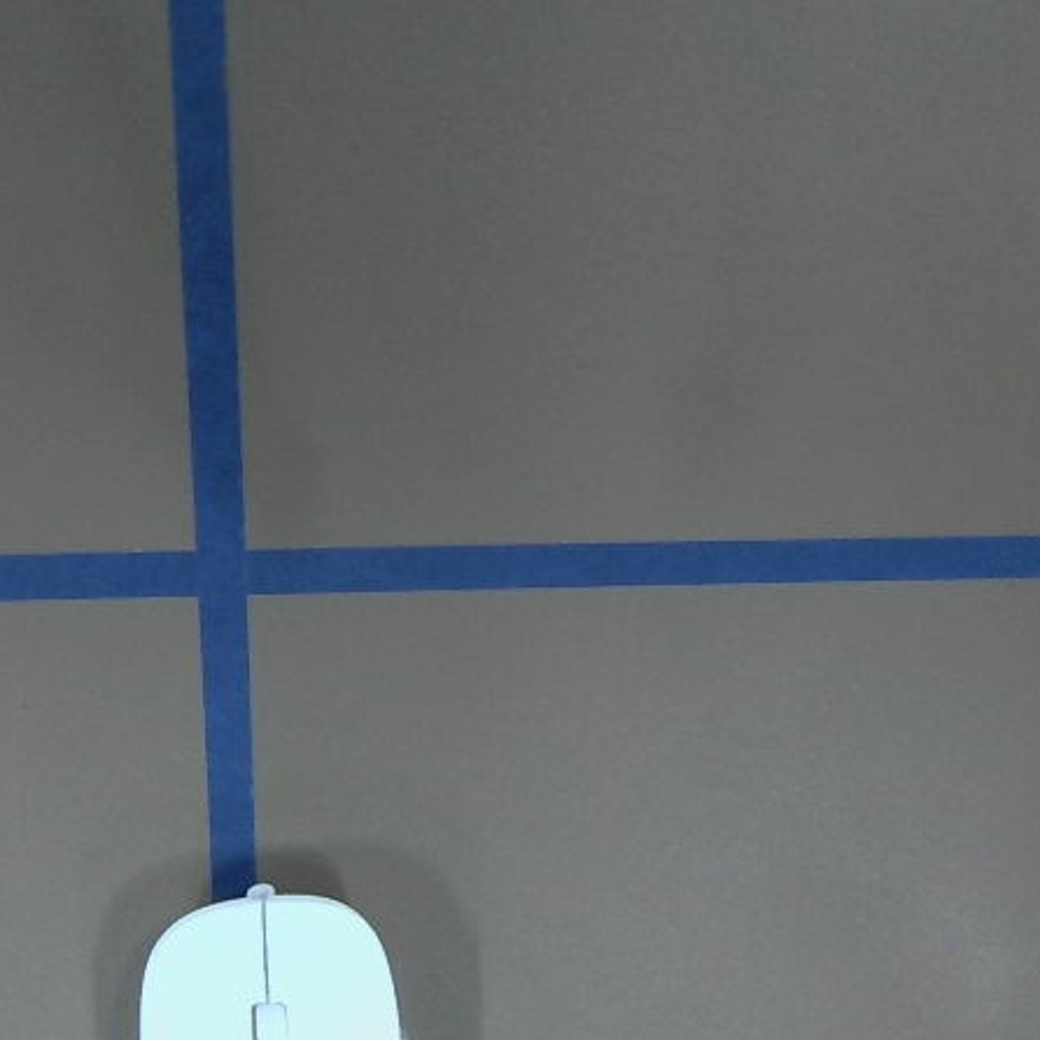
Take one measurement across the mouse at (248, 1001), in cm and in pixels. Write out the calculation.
Actual size: about 5.5 cm
Edges: (141, 1001), (397, 1001)
Size in pixels = 397 - 141 = 256 px
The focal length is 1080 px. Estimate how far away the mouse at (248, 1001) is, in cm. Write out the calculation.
Distance from the camera = focal length * actual size / size in pixels = 1080 * 5.5 / 256 = 23.2 cm
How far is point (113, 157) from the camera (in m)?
0.20
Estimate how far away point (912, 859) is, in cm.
26.3
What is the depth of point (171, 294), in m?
0.21
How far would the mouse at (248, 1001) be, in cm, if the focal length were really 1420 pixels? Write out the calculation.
Distance from the camera = focal length * actual size / size in pixels = 1420 * 5.5 / 256 = 30.5 cm
